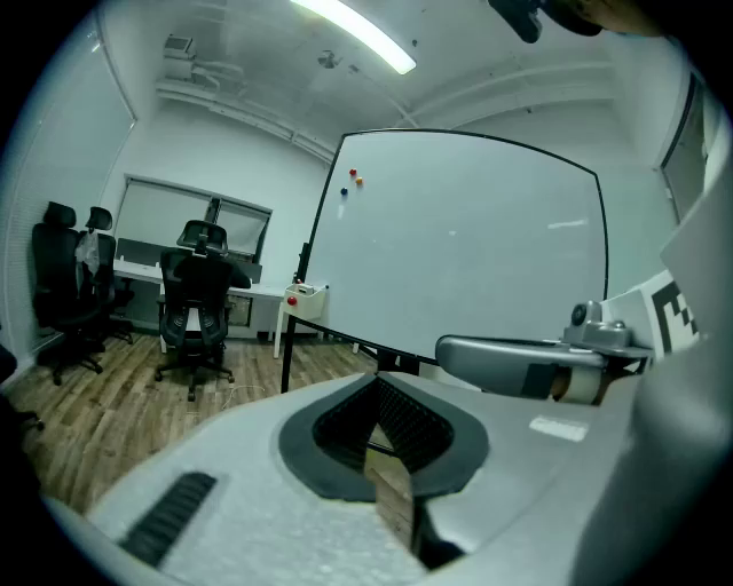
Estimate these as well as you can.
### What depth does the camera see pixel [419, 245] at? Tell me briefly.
Estimated at 539 mm.

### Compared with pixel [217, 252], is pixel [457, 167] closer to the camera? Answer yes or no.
Yes

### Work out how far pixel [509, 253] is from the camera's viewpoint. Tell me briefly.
Around 451 mm.

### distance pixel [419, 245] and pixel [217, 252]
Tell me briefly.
Roughly 1236 mm in a straight line.

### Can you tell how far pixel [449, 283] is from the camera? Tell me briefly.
Close to 510 mm.

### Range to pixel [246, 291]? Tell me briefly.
Around 1531 mm.

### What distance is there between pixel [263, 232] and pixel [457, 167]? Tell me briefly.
I get 2459 mm.

